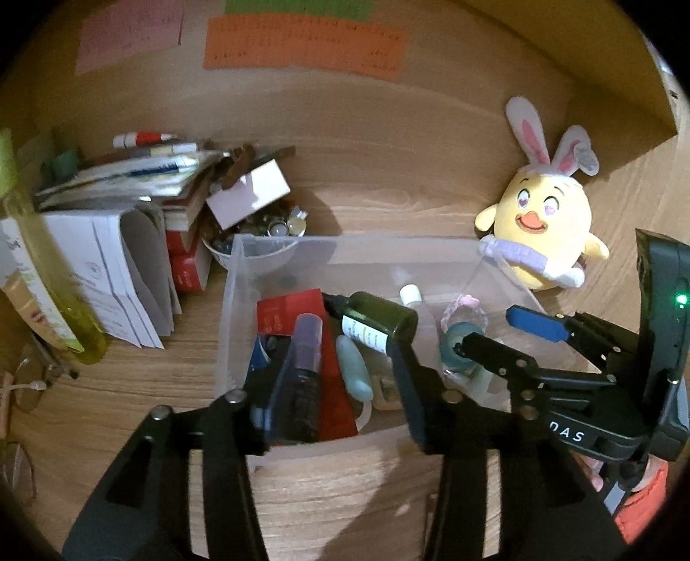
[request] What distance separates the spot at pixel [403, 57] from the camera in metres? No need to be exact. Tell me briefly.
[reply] About 0.21m.
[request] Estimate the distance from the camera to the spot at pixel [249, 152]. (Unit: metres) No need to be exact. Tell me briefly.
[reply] The depth is 0.21m.
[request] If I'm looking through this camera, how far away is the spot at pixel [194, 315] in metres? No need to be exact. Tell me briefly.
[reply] It's 0.22m away.
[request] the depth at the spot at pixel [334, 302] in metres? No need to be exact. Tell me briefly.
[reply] Maybe 0.22m.
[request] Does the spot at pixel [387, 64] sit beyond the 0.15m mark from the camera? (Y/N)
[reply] Y
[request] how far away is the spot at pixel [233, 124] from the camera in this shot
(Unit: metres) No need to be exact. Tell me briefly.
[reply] The spot at pixel [233, 124] sits about 0.23m away.
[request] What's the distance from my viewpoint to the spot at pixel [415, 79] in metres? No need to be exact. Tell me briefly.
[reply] The spot at pixel [415, 79] sits about 0.23m away.
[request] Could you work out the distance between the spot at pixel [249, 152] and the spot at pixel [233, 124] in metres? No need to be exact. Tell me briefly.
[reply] They're about 0.06m apart.
